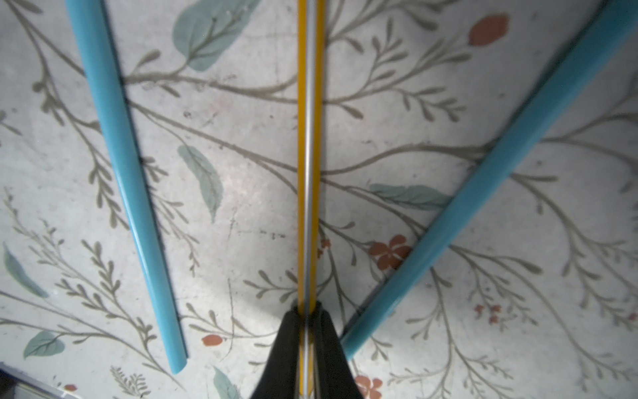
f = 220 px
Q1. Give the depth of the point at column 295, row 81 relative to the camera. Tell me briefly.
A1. Roughly 65 mm from the viewpoint.

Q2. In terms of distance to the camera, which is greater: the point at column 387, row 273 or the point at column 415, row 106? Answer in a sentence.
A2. The point at column 387, row 273 lies farther out.

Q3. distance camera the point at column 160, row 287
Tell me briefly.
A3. Approximately 93 mm.

